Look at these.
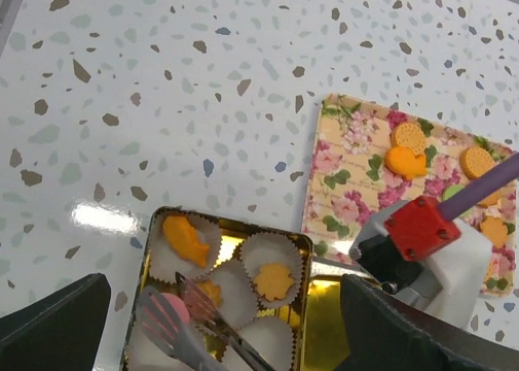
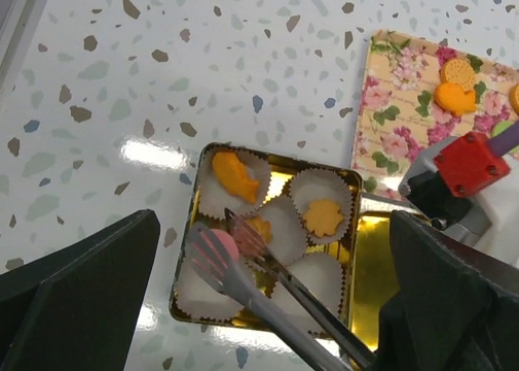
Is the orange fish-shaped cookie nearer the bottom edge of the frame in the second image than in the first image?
no
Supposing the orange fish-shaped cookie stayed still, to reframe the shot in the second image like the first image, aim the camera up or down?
up
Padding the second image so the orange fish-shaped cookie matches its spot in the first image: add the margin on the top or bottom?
top
